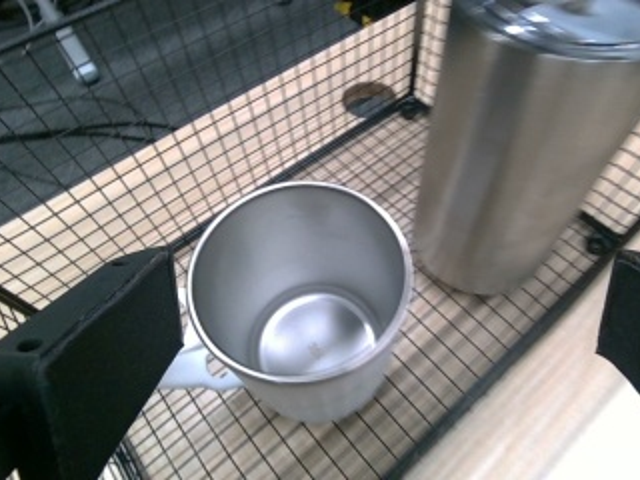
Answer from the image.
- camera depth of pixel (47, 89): 56.2 in.
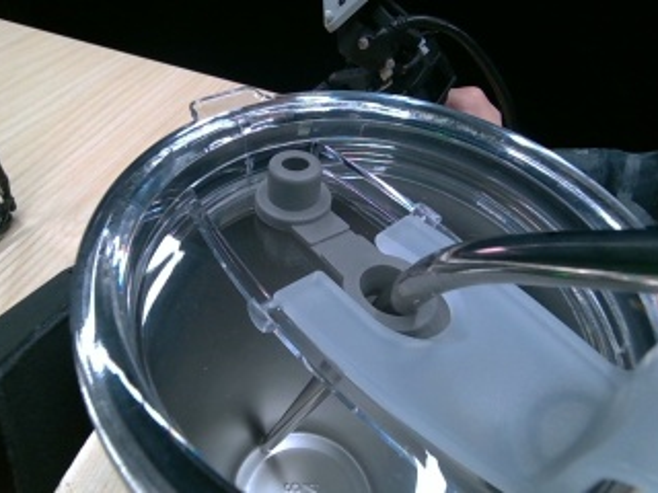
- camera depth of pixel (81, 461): 7.4 in.
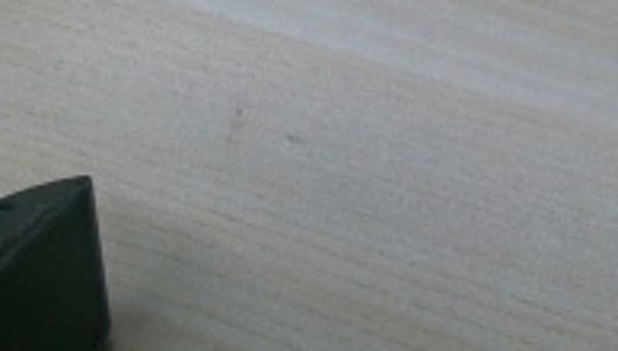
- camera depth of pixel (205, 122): 4.6 in.
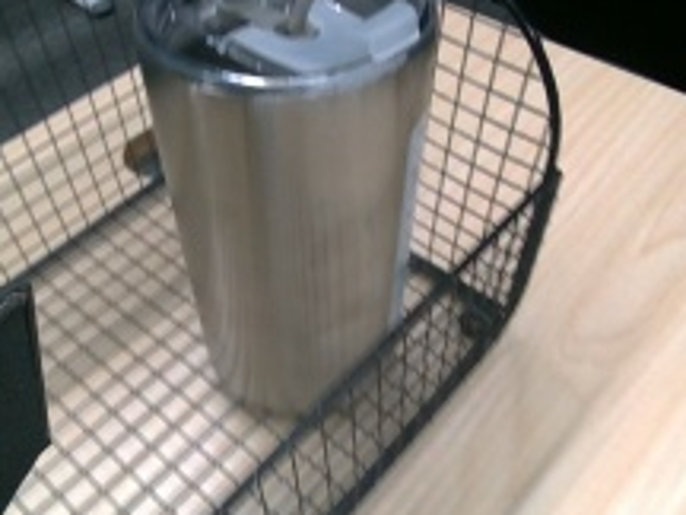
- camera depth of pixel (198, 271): 9.6 in.
